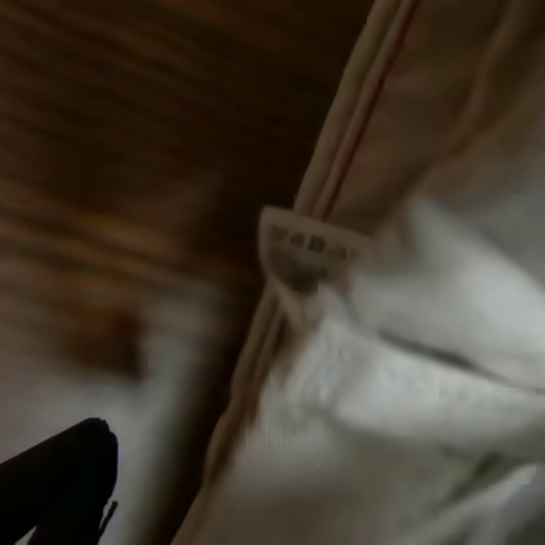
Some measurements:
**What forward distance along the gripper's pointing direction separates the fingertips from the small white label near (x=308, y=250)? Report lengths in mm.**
about 21mm

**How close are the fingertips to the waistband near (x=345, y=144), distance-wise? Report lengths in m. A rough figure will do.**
about 0.06m

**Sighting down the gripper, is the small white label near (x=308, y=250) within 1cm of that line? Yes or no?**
no

